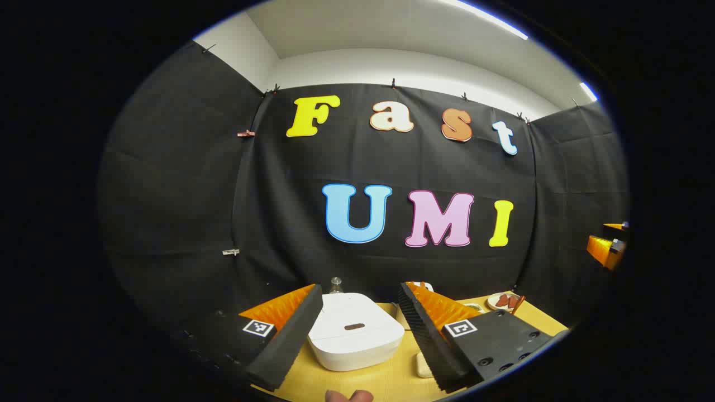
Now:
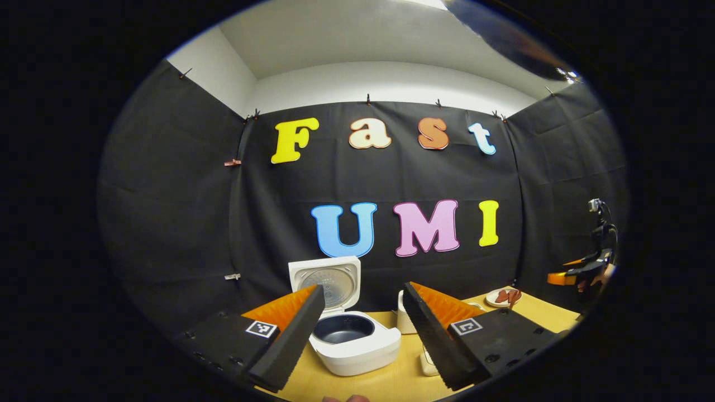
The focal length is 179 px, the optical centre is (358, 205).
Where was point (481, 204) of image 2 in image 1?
[497, 203]
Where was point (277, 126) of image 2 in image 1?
[296, 101]
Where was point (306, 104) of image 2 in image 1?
[328, 82]
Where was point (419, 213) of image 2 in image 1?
[435, 203]
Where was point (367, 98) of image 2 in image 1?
[393, 82]
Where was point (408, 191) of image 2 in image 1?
[425, 179]
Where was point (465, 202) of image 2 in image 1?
[481, 199]
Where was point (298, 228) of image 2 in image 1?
[306, 205]
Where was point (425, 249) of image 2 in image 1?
[436, 241]
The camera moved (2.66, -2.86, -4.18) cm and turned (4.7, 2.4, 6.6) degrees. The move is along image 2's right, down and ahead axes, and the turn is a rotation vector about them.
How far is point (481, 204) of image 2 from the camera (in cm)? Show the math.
In image 1: (497, 203)
Lens distortion: too large to triangulate
Depth by eye ≈ 85.8 cm
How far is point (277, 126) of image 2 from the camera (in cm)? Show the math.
In image 1: (296, 101)
Lens distortion: too large to triangulate
Depth by eye ≈ 96.2 cm
